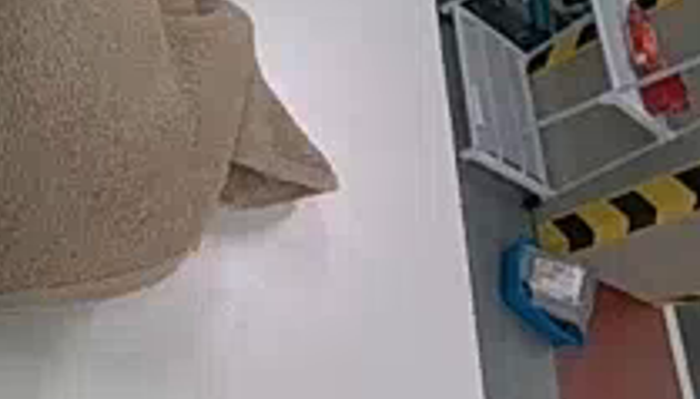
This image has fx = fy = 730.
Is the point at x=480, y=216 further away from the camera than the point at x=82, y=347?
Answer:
yep
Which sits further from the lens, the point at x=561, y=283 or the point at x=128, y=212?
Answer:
the point at x=561, y=283
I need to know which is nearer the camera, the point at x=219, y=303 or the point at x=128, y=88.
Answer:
the point at x=128, y=88
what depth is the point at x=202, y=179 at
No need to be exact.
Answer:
approximately 29cm
